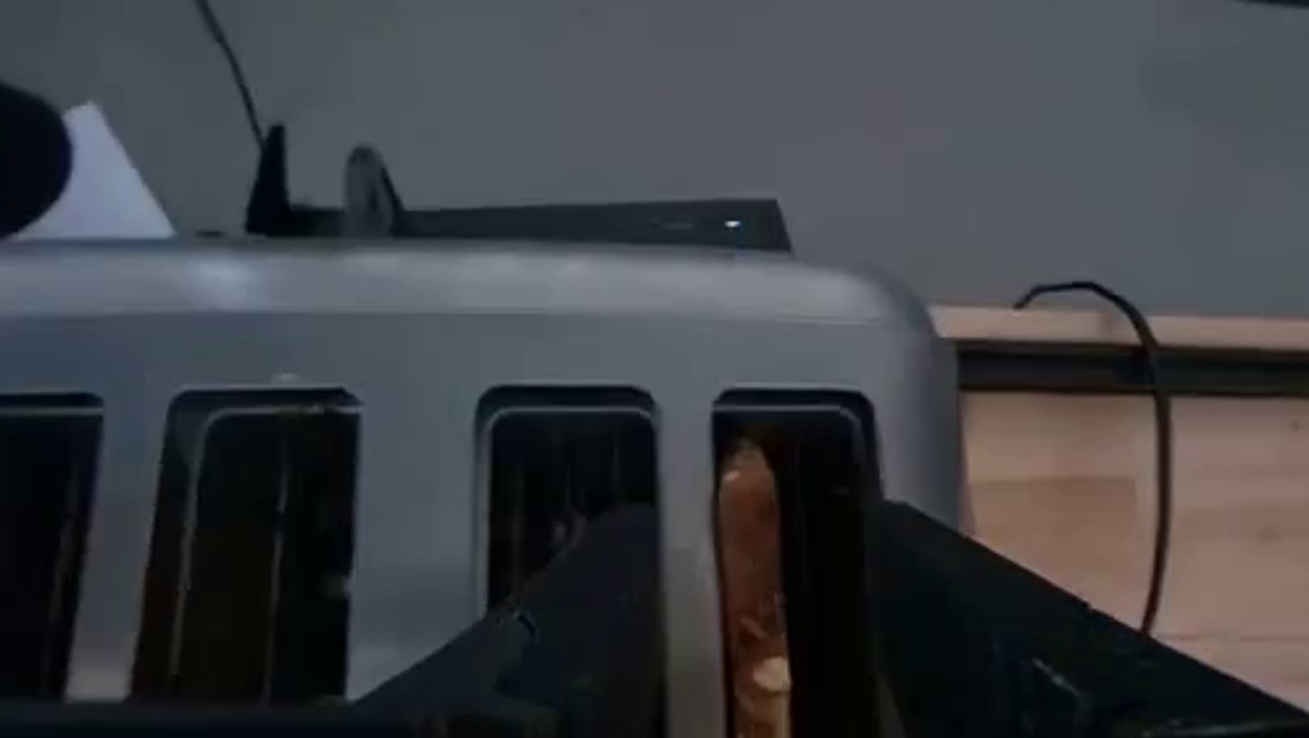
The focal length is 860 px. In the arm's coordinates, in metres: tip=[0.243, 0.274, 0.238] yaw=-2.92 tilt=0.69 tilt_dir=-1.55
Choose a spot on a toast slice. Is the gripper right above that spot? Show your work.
Toast slice: at (754, 628)
Where the gripper would land: (705, 591)
Offset right in the picture ~ 0.010 m
Offset up in the picture ~ -0.006 m
Picture right, in the arm's axes = (cos(yaw), sin(yaw)) = (cos(-2.92), sin(-2.92)) = (-0.976, -0.220)
Picture up, in the arm's axes = (-sin(yaw), cos(yaw)) = (0.220, -0.976)
Move = offset right * picture right + offset up * picture up = 0.010 * (-0.976, -0.220) + (-0.006) * (0.220, -0.976) = (-0.011, 0.004) m
Goal = tip + move = (0.243, 0.274) + (-0.011, 0.004) = (0.232, 0.278) m
Length of the move = sqrt((-0.011)**2 + 0.004**2) = 0.012 m
Lined up (within 0.02 m)? 0.012 < 0.02, so yes
